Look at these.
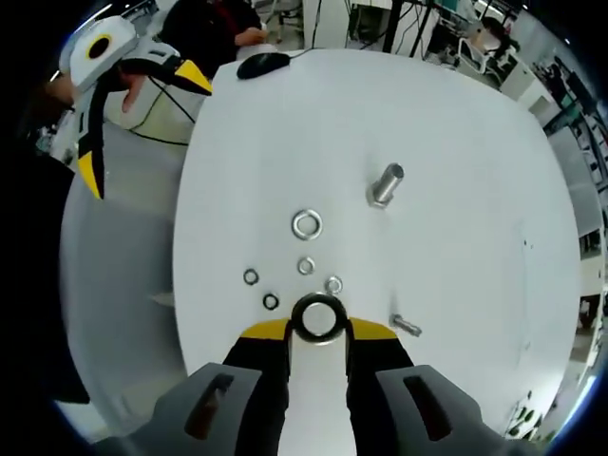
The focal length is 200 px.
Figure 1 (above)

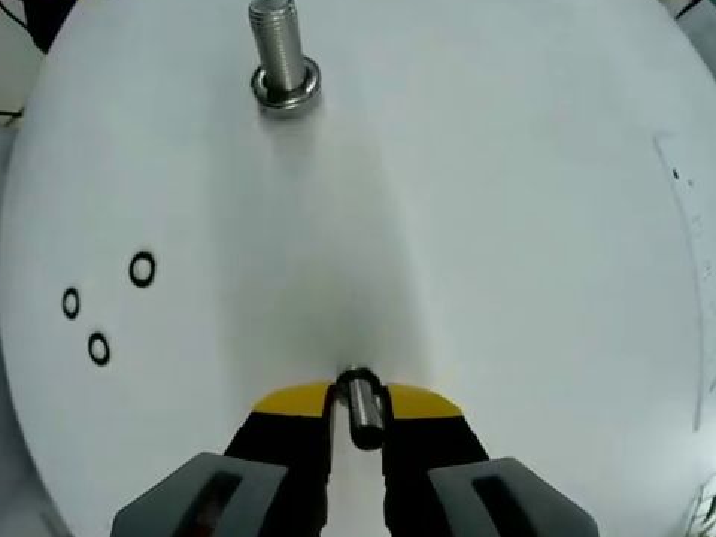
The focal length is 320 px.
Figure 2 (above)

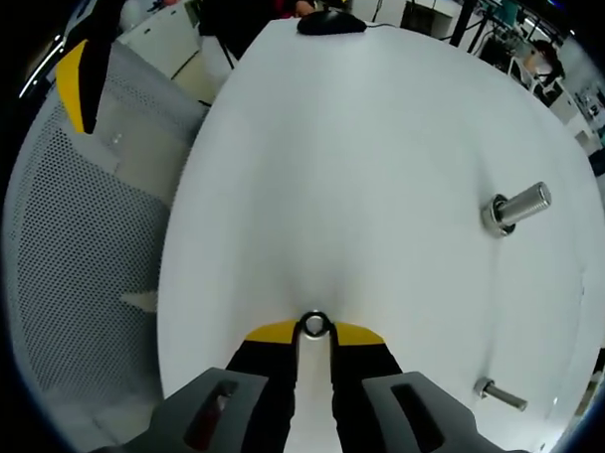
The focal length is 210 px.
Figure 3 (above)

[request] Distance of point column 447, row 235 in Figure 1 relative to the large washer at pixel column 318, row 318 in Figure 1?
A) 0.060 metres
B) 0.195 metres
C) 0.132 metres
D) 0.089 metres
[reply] B
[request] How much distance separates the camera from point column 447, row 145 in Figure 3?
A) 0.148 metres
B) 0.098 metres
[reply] A
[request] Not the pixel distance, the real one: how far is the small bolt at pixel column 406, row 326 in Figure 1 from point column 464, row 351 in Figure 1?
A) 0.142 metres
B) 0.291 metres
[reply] A
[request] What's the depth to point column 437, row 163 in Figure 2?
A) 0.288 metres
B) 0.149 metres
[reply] B
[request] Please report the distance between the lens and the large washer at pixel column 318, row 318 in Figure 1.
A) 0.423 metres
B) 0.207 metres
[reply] B
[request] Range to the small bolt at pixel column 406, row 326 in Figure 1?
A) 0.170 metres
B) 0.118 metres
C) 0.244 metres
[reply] A
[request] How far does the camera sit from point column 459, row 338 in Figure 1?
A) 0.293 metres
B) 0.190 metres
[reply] B
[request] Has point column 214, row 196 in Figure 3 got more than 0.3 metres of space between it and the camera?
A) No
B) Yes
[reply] A
